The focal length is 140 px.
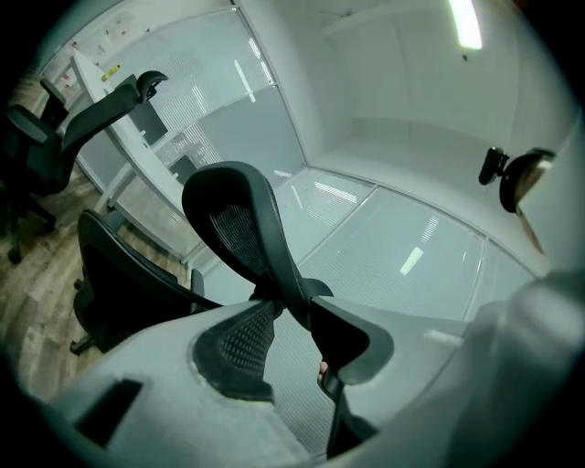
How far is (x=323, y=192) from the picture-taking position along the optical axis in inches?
63.73

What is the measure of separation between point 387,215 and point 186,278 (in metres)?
2.40

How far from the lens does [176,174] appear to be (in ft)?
3.88

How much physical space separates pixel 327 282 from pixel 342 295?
0.14 metres

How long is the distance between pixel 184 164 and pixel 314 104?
2.00m

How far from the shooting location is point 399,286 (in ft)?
2.48

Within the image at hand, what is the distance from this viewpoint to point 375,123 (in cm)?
189.9

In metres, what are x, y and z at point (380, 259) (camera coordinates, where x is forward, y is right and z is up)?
(0.924, 0.661, -0.202)

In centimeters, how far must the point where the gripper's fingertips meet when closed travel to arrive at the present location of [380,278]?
99.0

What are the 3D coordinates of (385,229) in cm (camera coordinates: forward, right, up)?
(105.0, 79.1, 2.0)

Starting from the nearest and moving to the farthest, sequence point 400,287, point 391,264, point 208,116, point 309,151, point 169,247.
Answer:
1. point 400,287
2. point 391,264
3. point 208,116
4. point 169,247
5. point 309,151

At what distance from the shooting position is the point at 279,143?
1.73 metres

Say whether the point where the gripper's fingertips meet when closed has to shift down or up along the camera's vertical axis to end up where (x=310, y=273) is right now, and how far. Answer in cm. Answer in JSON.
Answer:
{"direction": "down", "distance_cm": 27.6}

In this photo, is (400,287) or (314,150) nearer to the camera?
(400,287)

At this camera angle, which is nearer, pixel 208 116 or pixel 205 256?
pixel 208 116

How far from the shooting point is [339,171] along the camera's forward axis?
175.4cm

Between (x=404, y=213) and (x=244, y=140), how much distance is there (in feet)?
6.30

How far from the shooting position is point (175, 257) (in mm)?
1589

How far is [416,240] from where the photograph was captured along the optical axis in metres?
0.88

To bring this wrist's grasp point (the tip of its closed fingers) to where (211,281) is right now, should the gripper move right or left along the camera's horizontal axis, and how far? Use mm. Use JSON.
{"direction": "left", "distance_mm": 898}

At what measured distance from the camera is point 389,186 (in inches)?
50.92

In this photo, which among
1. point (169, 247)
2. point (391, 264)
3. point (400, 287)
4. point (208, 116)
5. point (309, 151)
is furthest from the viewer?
point (309, 151)

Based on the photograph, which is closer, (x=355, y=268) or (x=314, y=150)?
(x=355, y=268)

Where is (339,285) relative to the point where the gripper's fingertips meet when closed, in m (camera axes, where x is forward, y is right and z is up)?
(0.816, 0.329, -0.331)

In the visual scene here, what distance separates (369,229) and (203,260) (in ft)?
6.38

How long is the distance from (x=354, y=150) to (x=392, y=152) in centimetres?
62.4

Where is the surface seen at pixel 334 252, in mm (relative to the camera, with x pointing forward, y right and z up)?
(1100, 341, -169)
